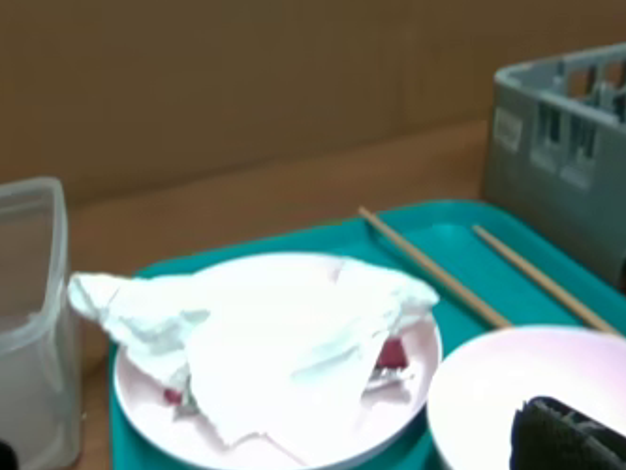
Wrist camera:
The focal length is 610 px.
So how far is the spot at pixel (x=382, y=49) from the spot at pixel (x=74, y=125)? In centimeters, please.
roughly 32.0 cm
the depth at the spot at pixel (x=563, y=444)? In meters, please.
0.090 m, roughly.
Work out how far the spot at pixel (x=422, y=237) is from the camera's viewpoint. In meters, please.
The depth is 0.490 m.
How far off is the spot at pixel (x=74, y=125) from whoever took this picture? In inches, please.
The spot at pixel (x=74, y=125) sits about 22.3 in away.
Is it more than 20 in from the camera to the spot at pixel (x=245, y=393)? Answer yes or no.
no
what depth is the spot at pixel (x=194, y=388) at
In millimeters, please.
317 mm, roughly.
